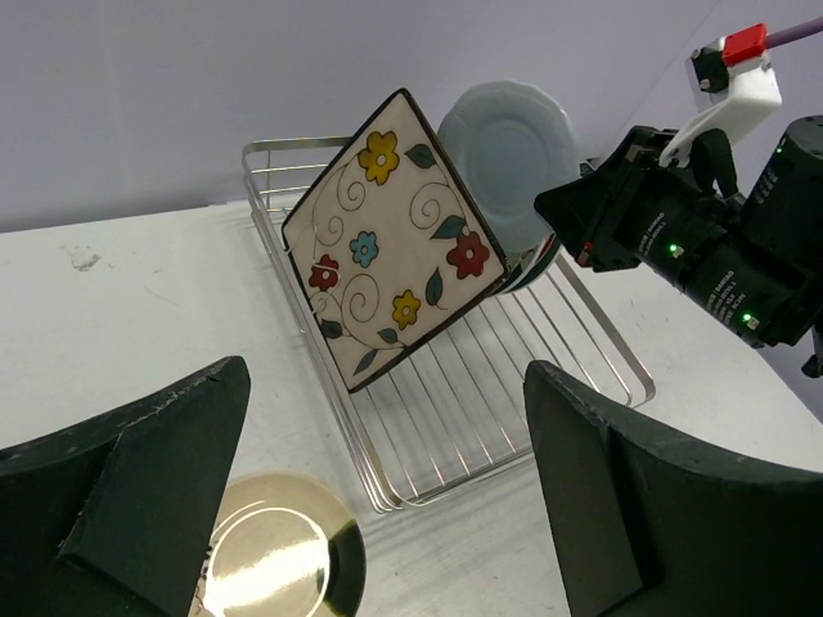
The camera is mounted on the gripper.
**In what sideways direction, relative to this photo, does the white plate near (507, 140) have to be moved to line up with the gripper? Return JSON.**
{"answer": "left"}

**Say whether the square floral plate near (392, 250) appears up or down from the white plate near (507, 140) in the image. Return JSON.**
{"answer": "down"}

